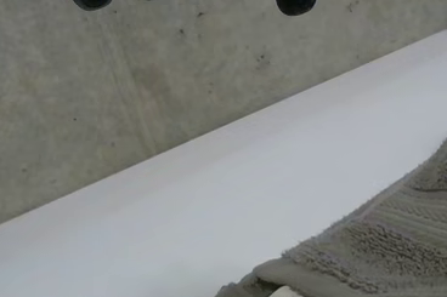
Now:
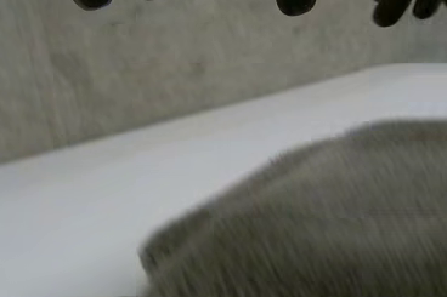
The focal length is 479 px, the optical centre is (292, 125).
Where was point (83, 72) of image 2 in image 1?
[161, 81]
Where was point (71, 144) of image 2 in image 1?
[160, 151]
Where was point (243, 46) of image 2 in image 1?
[302, 33]
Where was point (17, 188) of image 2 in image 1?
[132, 198]
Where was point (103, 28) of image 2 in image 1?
[173, 36]
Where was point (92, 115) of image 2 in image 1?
[175, 121]
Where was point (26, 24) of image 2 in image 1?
[105, 44]
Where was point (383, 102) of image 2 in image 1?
out of view
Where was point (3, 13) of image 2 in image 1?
[83, 37]
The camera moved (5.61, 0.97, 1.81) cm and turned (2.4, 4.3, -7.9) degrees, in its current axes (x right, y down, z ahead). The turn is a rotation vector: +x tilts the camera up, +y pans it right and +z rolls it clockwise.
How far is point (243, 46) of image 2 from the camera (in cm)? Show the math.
In image 1: (302, 33)
Lens distortion: small
Without the rotation = (302, 33) rotated by (-2.4, -4.3, 7.9) degrees = (277, 53)
Parallax in x = 277 - 243 = 34 px
Pixels from centre = 277 - 292 = -15 px
Depth = (focal length × move right - pixels from centre × move ahead) / parallax = (479 × 5.61 - (-15) × 1.81) / 34 = (2687.19 - (-27.15)) / 34 = 2714.34 / 34 = 79.8 cm
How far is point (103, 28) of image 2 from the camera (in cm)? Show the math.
In image 1: (173, 36)
Lens distortion: small
Without the rotation = (173, 36) rotated by (-2.4, -4.3, 7.9) degrees = (148, 37)
Parallax in x = 148 - 103 = 45 px
Pixels from centre = 148 - 292 = -144 px
Depth = (focal length × move right - pixels from centre × move ahead) / parallax = (479 × 5.61 - (-144) × 1.81) / 45 = (2687.19 - (-260.64)) / 45 = 2947.83 / 45 = 65.5 cm
